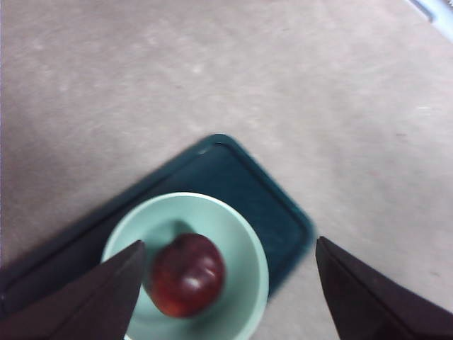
Relative to the gripper, the plum near 188,275 is on the left.
The plum near 188,275 lies ahead of the gripper tips, along the gripper axis, by 101 mm.
Moving straight along its axis, the tool tip reaches the level of the bowl near 243,240 after 133 mm.
The TCP must translate sideways to align with the bowl near 243,240, by 9 mm to the right.
